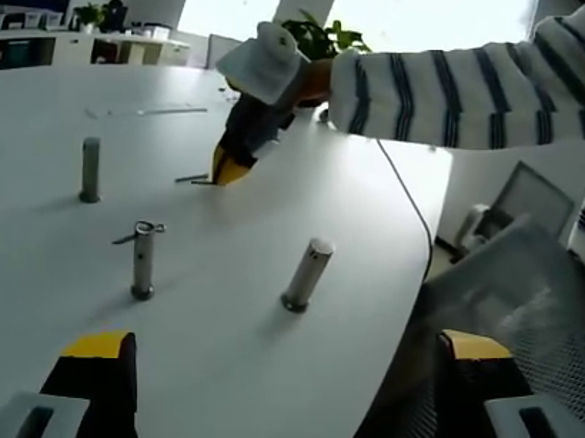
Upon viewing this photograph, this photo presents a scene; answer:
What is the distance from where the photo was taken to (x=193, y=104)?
686 mm

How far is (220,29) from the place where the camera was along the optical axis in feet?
10.308

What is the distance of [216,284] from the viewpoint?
245 mm

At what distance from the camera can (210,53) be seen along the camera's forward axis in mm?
1539

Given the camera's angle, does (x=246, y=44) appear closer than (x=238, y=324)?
No

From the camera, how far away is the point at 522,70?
0.213 meters

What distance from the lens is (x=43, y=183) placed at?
252mm

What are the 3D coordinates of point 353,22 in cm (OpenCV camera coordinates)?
(57.5, -179.3, 231.8)

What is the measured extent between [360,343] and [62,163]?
0.393 m

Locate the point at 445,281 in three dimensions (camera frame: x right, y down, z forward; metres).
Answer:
(0.187, 0.078, 0.332)

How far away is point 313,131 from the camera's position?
2.715 feet

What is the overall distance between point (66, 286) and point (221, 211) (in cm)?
19.4

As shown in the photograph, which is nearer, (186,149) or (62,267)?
(62,267)

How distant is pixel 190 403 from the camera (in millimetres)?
153

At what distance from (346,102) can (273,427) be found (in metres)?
0.300

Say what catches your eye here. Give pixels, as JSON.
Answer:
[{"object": "mesh chair", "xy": [502, 284]}]

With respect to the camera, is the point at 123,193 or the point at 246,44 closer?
the point at 246,44

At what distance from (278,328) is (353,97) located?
0.236 m
